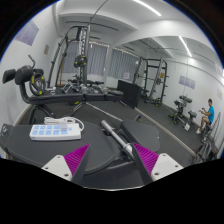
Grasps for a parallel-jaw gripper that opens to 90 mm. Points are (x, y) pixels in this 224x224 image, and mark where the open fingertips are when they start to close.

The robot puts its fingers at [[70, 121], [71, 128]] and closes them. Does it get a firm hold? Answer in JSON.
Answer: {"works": false, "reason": "misses"}

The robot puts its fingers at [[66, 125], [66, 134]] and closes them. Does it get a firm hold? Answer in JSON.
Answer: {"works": false, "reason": "finger_hits_object"}

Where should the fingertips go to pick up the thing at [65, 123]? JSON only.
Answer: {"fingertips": [[57, 125], [69, 124]]}

